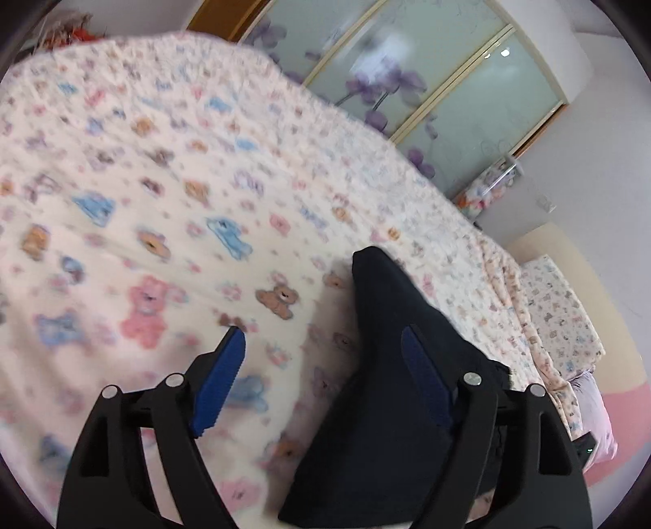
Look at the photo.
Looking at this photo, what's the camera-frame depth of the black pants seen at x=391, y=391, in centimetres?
15.4 centimetres.
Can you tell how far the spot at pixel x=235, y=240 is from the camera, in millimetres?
213 millimetres.
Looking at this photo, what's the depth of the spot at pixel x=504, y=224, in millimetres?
1525 millimetres.
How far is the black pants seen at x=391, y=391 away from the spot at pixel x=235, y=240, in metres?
0.177 metres.
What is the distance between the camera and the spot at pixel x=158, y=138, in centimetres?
21.4 centimetres.
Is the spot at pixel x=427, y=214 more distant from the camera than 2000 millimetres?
No.
